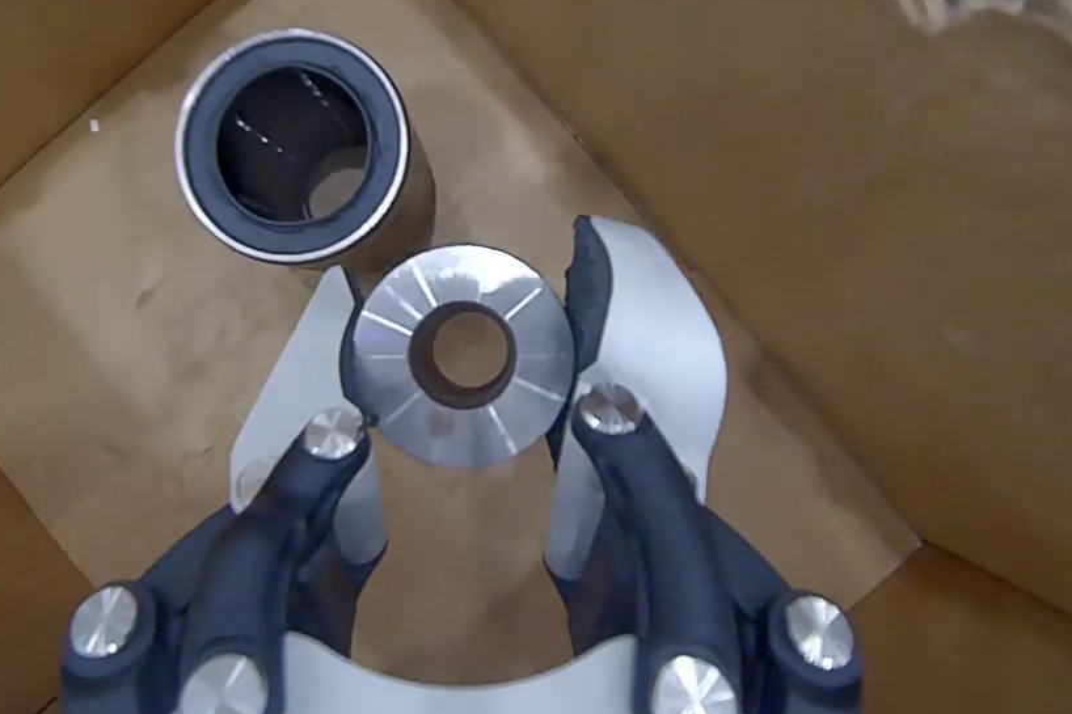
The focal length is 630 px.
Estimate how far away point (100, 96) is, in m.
0.203
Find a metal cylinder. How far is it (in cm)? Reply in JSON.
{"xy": [302, 161], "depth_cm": 17.3}
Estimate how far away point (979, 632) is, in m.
0.153
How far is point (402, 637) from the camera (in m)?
0.196
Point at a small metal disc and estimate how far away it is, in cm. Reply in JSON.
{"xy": [440, 421], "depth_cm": 10.4}
